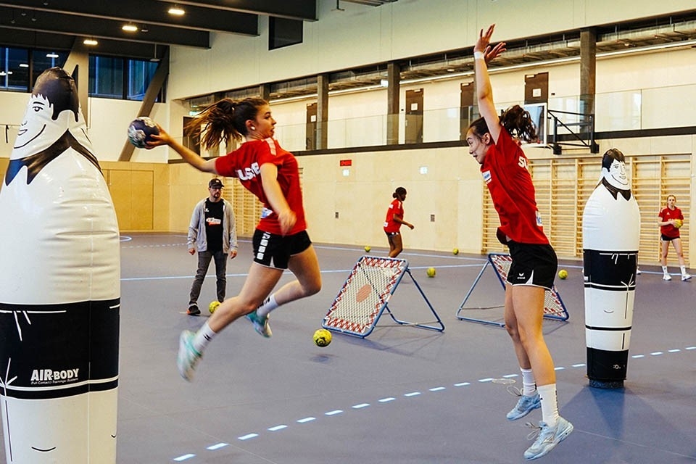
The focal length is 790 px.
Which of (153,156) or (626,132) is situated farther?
(153,156)

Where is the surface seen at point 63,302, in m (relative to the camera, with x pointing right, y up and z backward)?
(-0.90, -0.22, -2.50)

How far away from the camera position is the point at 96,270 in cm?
256

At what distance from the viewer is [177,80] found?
1522 inches

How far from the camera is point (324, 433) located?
17.2ft

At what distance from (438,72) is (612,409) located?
2443 cm

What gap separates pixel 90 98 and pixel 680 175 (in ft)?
88.3

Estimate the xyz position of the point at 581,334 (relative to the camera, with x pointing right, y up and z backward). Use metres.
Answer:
(2.87, -1.26, -9.66)

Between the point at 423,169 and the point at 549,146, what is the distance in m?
5.38

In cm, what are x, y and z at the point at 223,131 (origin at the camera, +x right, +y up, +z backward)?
(-89, 72, -564)

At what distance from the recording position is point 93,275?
100 inches

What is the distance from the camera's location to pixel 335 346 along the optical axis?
8711mm

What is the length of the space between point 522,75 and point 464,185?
539 centimetres

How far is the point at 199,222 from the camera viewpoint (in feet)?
36.8

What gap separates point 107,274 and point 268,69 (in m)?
31.5

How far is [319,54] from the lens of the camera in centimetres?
3075

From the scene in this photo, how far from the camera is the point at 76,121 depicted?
2709 mm

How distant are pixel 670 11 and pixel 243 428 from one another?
19.1 metres

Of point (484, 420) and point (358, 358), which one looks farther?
point (358, 358)

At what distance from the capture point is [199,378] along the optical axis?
6.92m

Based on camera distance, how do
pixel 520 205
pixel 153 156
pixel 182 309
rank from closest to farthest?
pixel 520 205
pixel 182 309
pixel 153 156

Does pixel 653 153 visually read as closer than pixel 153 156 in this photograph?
Yes

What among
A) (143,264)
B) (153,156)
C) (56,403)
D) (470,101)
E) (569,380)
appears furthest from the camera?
(153,156)
